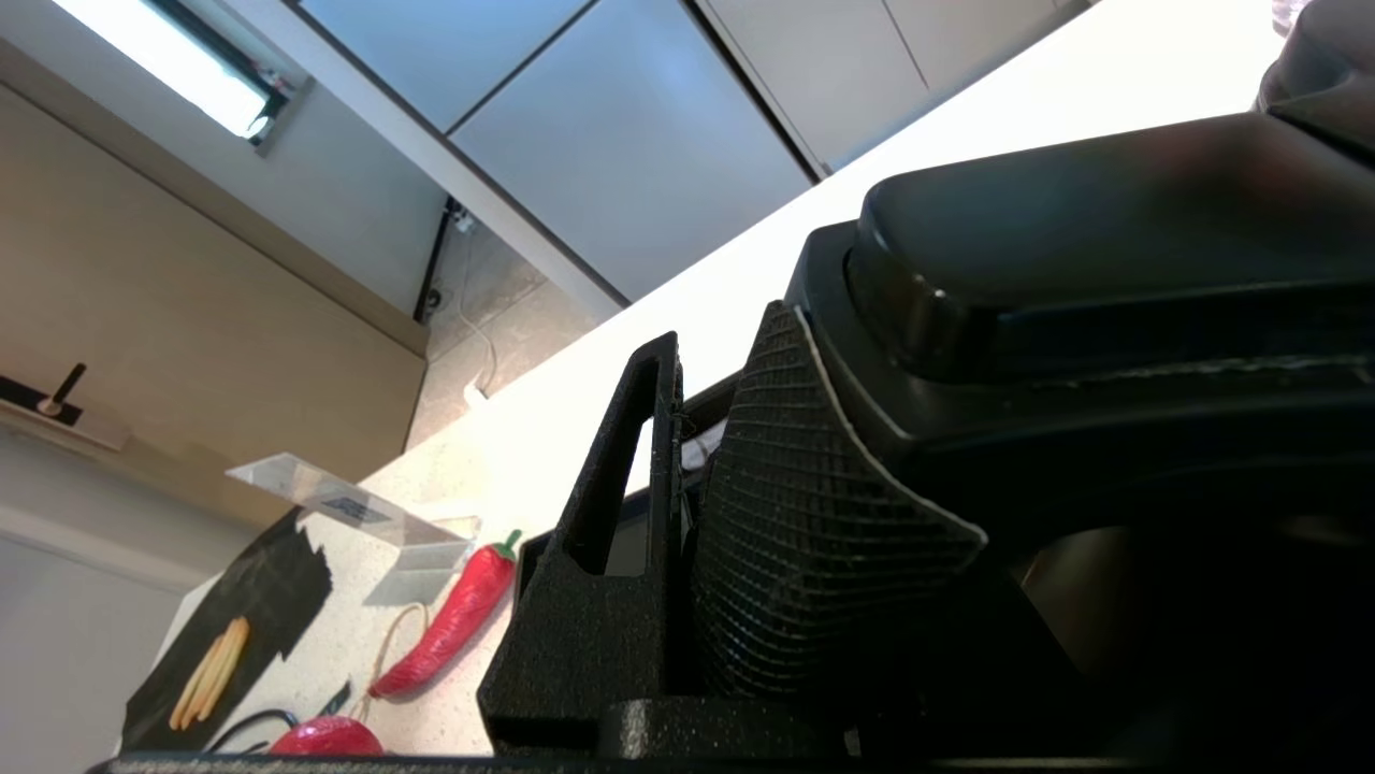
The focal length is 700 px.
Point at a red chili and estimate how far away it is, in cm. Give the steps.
Location: (489, 571)
Endpoints: (396, 693), (519, 536)
Size in the image = √((519 - 396)² + (693 - 536)²) = 199 px
Actual size ≈ 14.2 cm
Distance = focal length × actual size / size in the image = 700 × 14.2 / 199 = 49.9 cm
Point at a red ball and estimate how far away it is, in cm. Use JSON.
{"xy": [331, 734], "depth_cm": 44.1}
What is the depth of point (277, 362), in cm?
262.2
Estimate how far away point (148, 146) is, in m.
2.55
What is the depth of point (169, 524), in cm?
208.5
